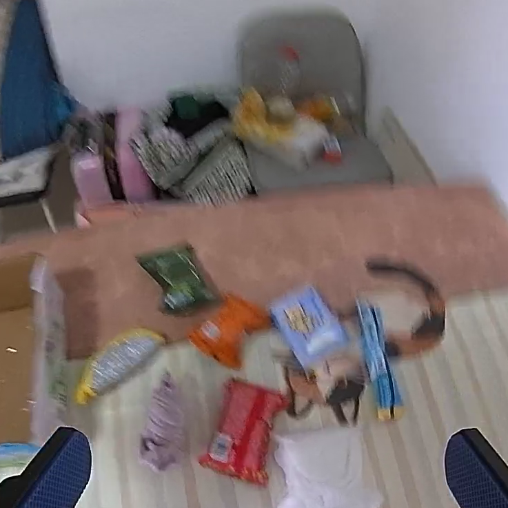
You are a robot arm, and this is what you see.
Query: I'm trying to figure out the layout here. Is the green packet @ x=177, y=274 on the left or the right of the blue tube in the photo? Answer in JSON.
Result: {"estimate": "left"}
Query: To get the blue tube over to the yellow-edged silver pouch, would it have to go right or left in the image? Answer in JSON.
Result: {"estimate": "left"}
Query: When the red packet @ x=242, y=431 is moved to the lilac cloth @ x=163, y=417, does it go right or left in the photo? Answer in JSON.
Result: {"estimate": "left"}
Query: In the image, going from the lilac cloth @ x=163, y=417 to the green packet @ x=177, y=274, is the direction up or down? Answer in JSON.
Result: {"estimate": "up"}
